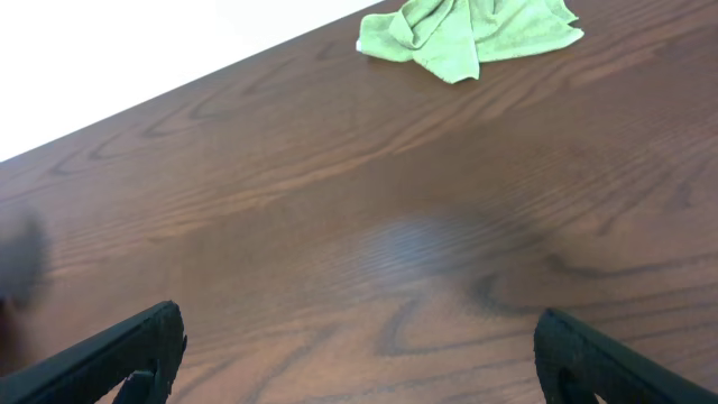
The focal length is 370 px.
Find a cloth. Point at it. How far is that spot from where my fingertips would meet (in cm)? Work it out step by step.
Where the fingertips would meet: at (355, 334), depth ~ 9.5 cm
Cloth: at (447, 34), depth ~ 48.8 cm
Forward = object depth - fingertip depth = 48.8 - 9.5 = 39.3 cm
Right of the fingertips ~ 12.3 cm
Down from the fingertips ~ -25.9 cm
Total distance = sqrt(forward**2 + right**2 + down**2) = sqrt(39.3**2 + 12.3**2 + (-25.9)**2) = 48.6 cm
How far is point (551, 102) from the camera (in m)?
0.422
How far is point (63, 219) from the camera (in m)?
0.570
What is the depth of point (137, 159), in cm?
59.9
